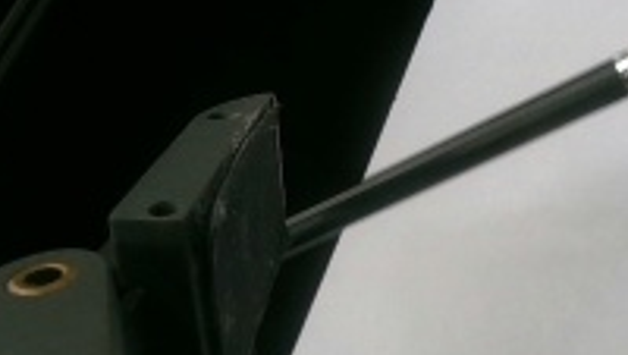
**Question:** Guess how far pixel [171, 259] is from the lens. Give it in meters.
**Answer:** 0.079 meters

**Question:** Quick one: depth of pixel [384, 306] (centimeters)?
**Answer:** 40.6 centimeters

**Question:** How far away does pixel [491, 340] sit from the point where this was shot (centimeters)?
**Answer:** 29.4 centimeters

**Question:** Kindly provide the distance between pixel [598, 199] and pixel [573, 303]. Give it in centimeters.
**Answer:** 4.5 centimeters

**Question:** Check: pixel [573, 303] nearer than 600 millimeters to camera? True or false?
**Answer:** true

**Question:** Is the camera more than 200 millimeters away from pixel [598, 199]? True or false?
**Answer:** true

